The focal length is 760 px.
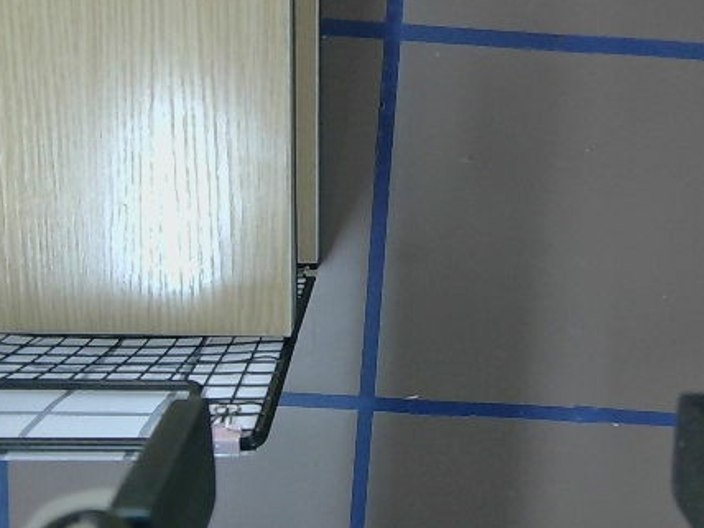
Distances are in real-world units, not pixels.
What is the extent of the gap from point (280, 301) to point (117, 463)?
0.515 feet

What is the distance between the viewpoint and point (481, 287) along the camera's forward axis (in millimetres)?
478

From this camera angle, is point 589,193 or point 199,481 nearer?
point 199,481

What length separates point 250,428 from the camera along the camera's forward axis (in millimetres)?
321

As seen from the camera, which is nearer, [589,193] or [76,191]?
[76,191]

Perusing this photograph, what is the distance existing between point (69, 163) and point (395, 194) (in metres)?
0.19

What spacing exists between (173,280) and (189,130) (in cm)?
8.2

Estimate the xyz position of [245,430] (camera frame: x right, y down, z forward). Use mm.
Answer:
(-44, 68, 319)

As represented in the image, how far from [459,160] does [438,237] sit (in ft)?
0.16

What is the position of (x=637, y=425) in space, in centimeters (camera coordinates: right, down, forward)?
(18.5, 10.4, 49.1)

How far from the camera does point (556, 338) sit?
19.02 inches

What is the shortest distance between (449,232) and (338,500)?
190 mm

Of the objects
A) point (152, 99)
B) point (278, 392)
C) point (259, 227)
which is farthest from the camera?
point (259, 227)

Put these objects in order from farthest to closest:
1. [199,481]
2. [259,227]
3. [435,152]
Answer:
[435,152], [259,227], [199,481]

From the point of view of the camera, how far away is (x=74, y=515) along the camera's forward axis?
10.2cm

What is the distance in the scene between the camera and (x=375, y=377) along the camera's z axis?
19.24 inches

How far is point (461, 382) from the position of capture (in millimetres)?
489

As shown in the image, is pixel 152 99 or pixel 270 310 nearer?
pixel 152 99

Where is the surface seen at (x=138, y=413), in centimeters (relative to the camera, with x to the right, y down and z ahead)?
(-9.4, 6.6, 34.2)

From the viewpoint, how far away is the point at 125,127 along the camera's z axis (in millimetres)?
393

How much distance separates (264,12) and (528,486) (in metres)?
0.34

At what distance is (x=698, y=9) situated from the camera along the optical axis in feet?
1.47

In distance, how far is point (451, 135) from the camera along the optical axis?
463 mm
